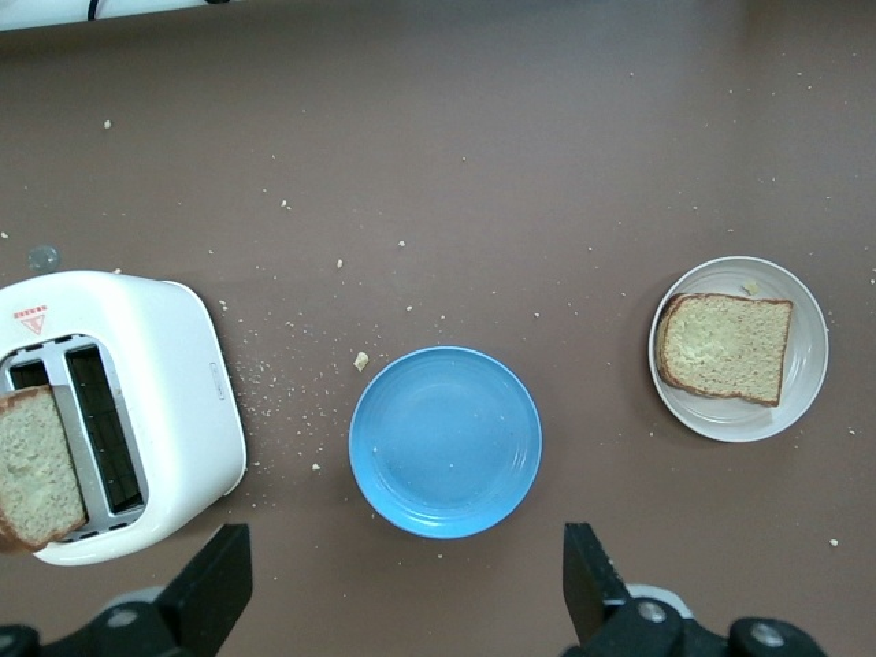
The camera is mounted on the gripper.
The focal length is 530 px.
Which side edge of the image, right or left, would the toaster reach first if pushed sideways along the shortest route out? left
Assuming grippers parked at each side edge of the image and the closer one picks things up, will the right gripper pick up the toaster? no
